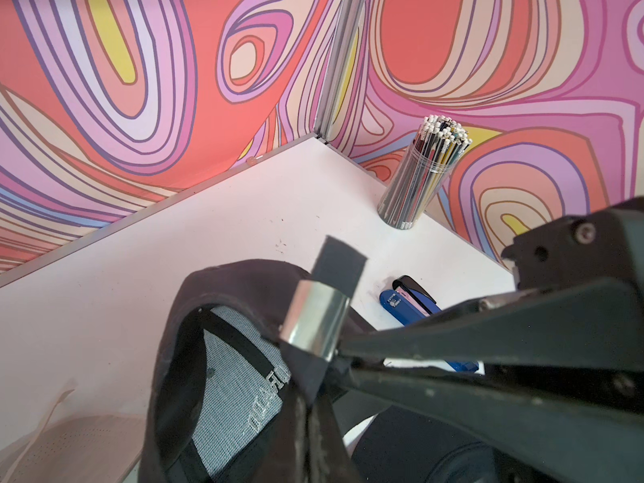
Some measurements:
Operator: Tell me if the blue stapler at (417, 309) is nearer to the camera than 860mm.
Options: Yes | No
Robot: Yes
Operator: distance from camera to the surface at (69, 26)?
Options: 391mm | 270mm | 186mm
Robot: 270mm
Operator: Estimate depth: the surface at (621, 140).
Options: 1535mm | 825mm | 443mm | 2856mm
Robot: 443mm
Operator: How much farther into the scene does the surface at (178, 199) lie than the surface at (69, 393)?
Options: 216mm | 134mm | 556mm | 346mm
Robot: 216mm
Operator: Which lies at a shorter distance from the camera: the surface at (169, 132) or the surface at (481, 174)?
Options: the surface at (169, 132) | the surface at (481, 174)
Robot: the surface at (169, 132)
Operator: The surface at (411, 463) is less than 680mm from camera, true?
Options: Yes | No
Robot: Yes
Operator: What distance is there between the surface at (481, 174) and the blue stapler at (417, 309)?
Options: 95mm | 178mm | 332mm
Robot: 332mm
